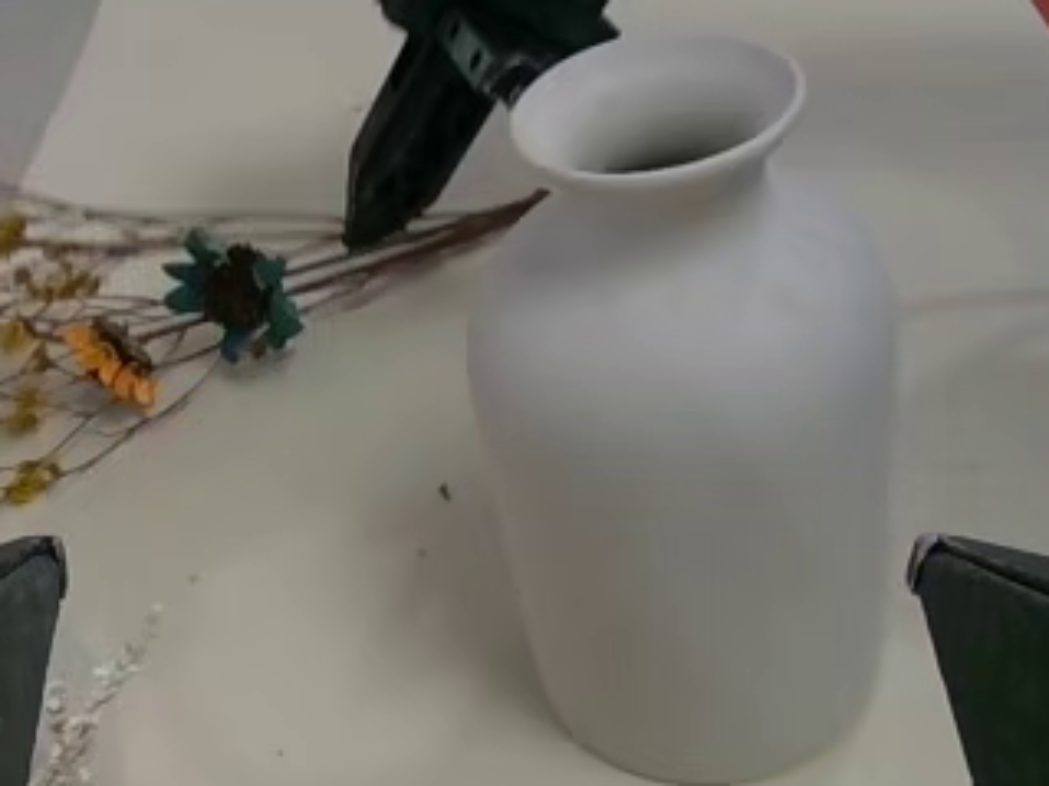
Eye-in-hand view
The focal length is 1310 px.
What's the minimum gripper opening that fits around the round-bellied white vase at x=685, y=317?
Roughly 7.3cm
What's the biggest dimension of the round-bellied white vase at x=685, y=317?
Roughly 14.4cm
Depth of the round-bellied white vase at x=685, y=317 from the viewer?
Roughly 20.7cm
